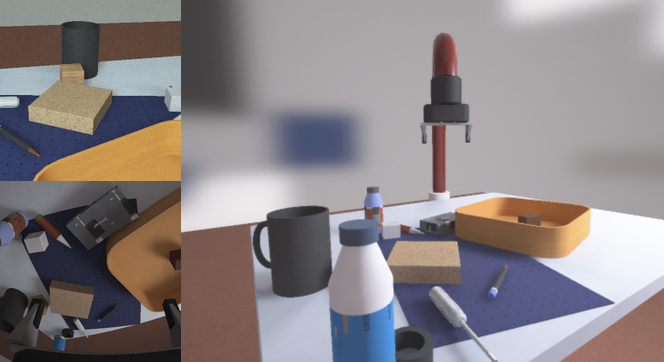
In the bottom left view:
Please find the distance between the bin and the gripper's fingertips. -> Around 25.6 cm.
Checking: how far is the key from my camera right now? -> Around 30.5 cm.
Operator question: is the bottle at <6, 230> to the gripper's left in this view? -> Yes.
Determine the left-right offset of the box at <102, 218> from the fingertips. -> 0.3 cm left.
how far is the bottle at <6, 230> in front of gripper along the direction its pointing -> Around 13.4 cm.
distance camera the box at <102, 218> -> Around 26.5 cm.
